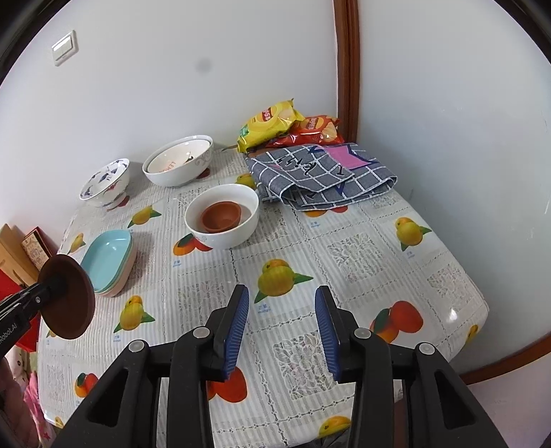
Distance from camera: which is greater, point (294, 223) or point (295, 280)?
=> Point (294, 223)
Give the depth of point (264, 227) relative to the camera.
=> Roughly 38 cm
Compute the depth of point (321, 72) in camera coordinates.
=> Roughly 56 cm
